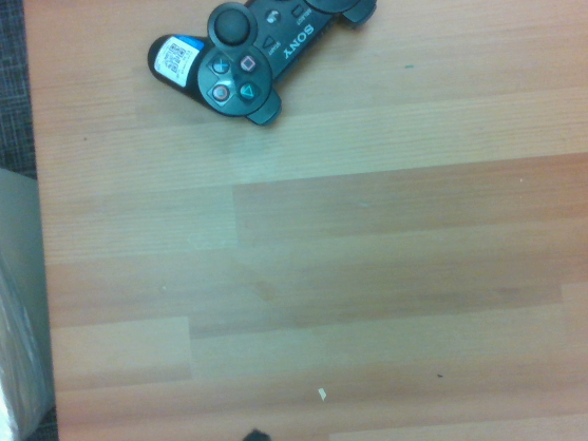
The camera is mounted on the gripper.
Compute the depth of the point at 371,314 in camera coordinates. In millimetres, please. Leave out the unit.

487

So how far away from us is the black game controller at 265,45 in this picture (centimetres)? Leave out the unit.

45.1

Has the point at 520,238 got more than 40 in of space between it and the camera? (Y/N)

N

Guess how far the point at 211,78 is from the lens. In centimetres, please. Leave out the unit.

44.9

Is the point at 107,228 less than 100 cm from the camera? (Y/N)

Y

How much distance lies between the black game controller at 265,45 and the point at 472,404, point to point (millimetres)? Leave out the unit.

307

